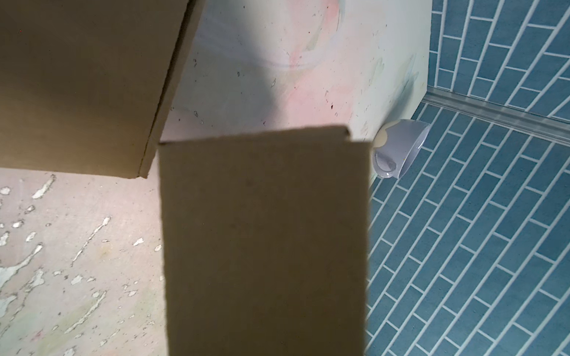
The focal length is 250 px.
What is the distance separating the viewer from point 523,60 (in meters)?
0.56

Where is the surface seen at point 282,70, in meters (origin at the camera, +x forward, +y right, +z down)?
(0.251, -0.004, -0.097)

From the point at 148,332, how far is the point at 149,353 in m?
0.04

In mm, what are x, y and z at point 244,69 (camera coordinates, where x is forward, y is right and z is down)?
(212, -36, -84)

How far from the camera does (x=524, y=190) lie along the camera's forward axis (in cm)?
70.1

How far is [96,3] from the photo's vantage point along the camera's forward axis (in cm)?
8.9

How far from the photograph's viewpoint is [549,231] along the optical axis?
66.8 cm

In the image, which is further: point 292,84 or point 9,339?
point 292,84

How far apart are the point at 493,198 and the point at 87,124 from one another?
885mm

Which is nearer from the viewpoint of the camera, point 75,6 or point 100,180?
point 75,6

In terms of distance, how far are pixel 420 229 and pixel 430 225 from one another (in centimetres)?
2.8

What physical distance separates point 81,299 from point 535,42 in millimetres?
754

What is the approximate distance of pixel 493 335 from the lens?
2.178ft

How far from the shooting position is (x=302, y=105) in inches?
11.99

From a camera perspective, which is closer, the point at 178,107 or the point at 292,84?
the point at 178,107

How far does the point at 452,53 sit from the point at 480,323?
621 mm

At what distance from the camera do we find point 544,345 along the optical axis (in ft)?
2.06

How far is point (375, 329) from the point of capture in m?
0.77

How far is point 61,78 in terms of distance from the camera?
3.46 inches

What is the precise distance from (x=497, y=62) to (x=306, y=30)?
1.808 ft

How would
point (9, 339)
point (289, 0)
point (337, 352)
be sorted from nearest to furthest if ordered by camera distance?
point (337, 352)
point (9, 339)
point (289, 0)

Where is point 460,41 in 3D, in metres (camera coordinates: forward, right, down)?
(0.592, 0.363, -0.265)

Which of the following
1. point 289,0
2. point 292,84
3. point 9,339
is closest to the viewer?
point 9,339
